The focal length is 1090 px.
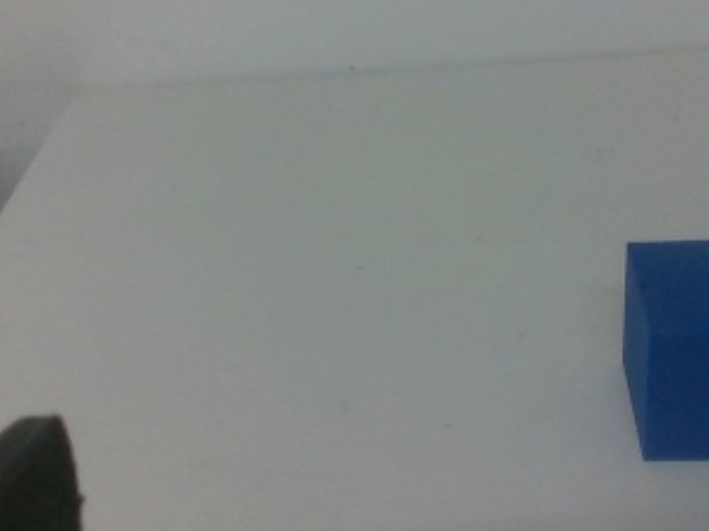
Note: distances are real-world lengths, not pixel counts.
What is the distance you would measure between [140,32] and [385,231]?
0.237m

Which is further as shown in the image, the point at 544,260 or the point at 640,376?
the point at 544,260

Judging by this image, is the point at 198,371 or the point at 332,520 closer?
the point at 332,520

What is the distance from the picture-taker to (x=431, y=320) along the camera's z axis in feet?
1.364

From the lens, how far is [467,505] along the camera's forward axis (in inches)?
13.18

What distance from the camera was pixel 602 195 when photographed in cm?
48.0

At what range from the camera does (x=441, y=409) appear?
372mm

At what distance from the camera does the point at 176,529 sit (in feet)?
1.117

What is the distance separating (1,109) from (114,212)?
18.7 cm

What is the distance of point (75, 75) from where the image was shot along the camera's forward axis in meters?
0.644

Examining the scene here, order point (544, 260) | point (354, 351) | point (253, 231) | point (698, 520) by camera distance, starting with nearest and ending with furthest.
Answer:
point (698, 520), point (354, 351), point (544, 260), point (253, 231)

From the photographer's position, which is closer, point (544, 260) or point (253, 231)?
point (544, 260)

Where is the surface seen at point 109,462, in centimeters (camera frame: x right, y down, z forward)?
(-8.1, 6.5, 36.9)

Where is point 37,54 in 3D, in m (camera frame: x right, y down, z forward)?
(-0.185, -0.124, 0.638)

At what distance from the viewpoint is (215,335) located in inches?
16.70

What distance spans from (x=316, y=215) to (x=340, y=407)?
5.33 inches

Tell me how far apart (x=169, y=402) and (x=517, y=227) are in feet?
0.551

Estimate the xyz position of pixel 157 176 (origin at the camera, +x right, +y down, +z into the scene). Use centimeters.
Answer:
(-9.8, -4.4, 54.4)

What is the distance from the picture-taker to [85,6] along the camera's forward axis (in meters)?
0.619

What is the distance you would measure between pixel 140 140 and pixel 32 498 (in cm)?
49.1

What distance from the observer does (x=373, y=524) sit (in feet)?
1.091

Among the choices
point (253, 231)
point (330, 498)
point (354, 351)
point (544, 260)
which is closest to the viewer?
point (330, 498)

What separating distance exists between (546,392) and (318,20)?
0.317m
